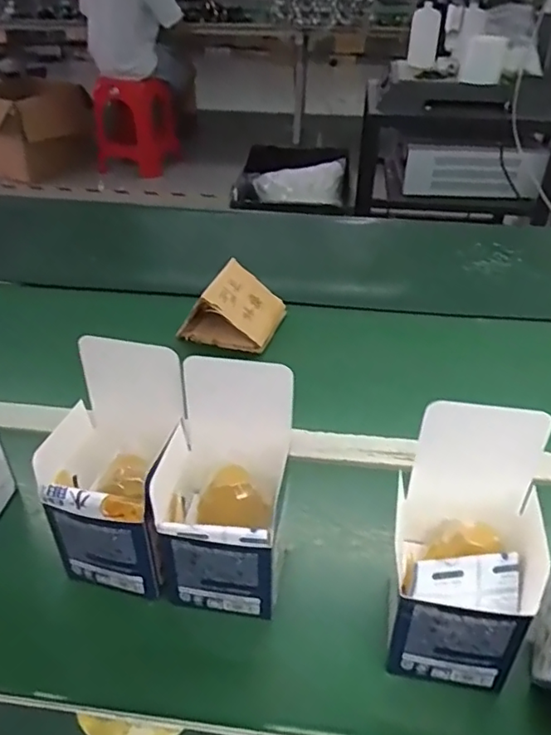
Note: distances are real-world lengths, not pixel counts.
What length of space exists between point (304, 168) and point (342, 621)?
2.36m

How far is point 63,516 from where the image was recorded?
0.43 m

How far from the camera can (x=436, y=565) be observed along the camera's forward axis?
1.242ft

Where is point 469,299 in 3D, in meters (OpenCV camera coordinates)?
(0.284, -0.099, 0.861)

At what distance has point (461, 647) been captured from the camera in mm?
385

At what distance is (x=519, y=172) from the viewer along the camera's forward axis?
6.632ft

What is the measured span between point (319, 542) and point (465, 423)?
19.9 cm

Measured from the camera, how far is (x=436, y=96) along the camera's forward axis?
2055mm

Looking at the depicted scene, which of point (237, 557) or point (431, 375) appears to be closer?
point (237, 557)

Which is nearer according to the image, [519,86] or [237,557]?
[237,557]

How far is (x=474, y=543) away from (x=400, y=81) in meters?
1.98

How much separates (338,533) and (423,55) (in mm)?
2169

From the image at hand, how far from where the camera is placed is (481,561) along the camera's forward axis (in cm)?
38.5

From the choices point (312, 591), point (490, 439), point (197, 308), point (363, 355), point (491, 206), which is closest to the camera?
point (490, 439)

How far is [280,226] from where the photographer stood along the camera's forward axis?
3.053 feet

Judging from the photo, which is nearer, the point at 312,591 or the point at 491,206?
the point at 312,591

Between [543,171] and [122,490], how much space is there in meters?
2.04

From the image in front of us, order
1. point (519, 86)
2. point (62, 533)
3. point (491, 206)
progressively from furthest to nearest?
point (491, 206)
point (519, 86)
point (62, 533)

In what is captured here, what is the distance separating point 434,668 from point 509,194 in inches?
78.05

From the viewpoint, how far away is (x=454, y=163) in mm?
2053

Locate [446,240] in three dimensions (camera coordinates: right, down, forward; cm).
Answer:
(28.0, -20.9, 96.2)

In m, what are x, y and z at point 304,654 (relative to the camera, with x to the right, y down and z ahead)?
(0.026, 0.256, 0.524)

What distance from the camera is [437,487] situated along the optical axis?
41.7 cm
